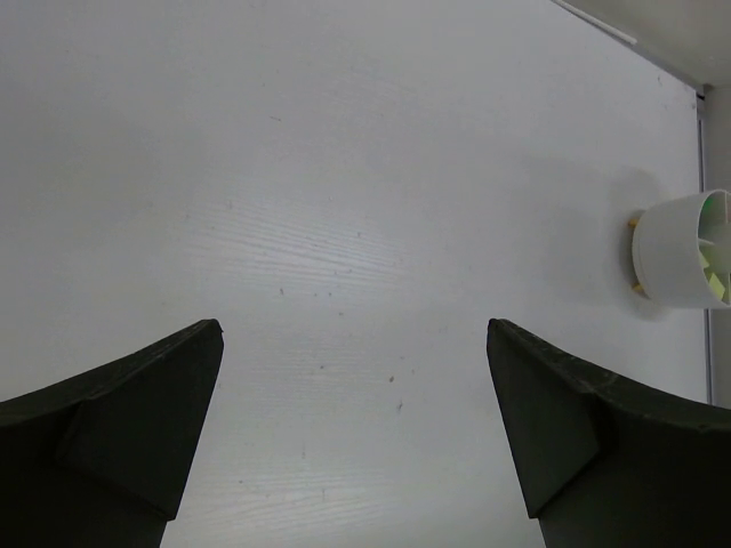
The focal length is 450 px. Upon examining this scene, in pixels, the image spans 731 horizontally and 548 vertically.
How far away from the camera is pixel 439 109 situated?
47.2 centimetres

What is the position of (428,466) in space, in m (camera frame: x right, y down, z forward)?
(0.057, 0.177, 0.425)

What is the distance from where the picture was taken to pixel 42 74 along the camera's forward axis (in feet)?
1.004

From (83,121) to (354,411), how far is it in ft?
1.010

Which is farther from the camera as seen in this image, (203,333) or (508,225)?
(508,225)

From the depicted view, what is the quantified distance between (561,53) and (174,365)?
25.27 inches

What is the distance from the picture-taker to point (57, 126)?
30.7cm

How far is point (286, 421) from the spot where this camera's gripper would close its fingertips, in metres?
0.244

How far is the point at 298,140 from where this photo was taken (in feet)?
1.287

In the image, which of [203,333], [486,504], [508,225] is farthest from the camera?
[508,225]

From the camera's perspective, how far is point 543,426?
0.102 metres

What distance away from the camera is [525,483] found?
11.4 cm

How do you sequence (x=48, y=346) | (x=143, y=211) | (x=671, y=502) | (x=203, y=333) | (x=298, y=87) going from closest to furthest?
(x=671, y=502) → (x=203, y=333) → (x=48, y=346) → (x=143, y=211) → (x=298, y=87)

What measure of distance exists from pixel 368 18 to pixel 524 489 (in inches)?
17.87

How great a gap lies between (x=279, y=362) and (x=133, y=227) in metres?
0.150

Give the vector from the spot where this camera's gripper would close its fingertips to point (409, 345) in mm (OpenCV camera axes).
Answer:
(45, 46, 277)

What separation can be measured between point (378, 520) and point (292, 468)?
98mm

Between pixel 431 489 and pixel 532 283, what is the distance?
251 millimetres

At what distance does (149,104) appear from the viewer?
337 mm

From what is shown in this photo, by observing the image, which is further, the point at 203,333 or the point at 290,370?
the point at 290,370

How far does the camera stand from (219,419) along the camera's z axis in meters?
0.340

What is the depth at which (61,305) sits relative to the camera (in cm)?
29.8

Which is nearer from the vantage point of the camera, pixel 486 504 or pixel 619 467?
pixel 619 467

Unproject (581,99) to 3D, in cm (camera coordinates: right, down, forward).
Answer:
(28.5, -24.1, 59.2)

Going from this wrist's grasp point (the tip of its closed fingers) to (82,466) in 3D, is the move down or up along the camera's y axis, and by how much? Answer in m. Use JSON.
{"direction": "down", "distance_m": 0.018}

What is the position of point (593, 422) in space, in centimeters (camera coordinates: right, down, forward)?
(3.9, 2.5, 7.7)

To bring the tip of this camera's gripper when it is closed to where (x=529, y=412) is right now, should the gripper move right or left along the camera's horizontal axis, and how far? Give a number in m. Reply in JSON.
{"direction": "right", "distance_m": 0.046}
